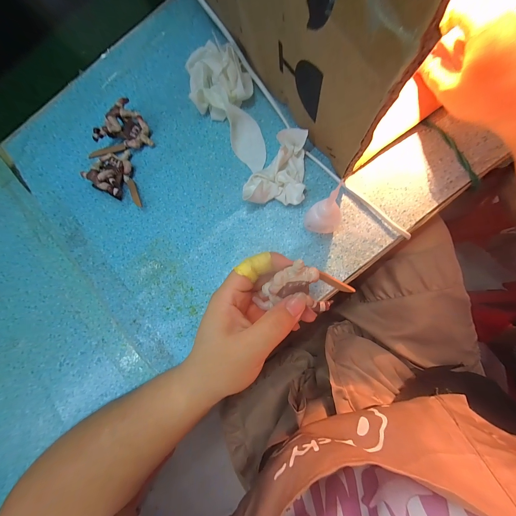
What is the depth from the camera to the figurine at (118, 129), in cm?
28.5
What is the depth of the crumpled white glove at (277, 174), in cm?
25.5
